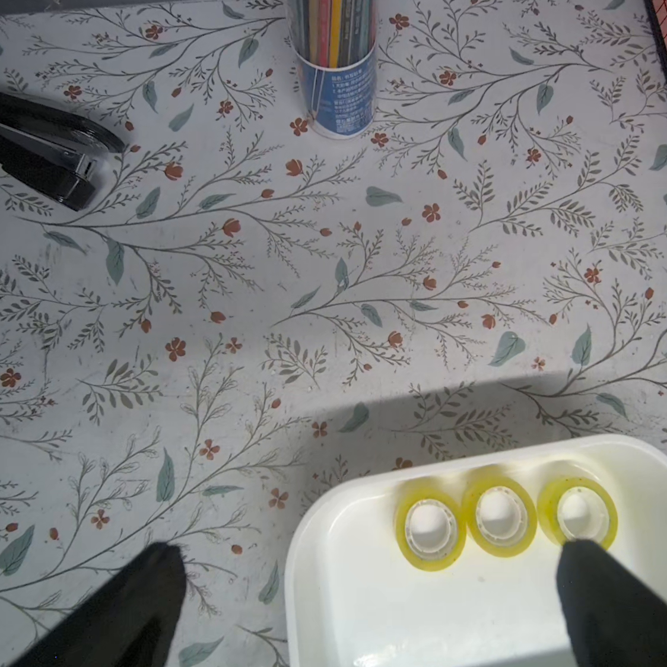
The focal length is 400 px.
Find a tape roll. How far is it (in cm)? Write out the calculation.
Pixel: (574, 502)
Edges: (537, 508), (617, 515)
Apparent span = sqrt((617 - 537)^2 + (515 - 508)^2) = 80 px
True span: about 5.3 cm
Depth = focal length * true span / apparent span = 400 * 5.3 / 80 = 26.5 cm
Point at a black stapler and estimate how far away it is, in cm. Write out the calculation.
Pixel: (44, 144)
Edges: (0, 164), (35, 103)
Apparent span = sqrt((35 - 0)^2 + (164 - 103)^2) = 70 px
True span: about 5.5 cm
Depth = focal length * true span / apparent span = 400 * 5.5 / 70 = 31.4 cm
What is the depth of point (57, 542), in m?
0.286
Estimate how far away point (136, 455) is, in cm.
30.0
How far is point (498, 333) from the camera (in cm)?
32.3
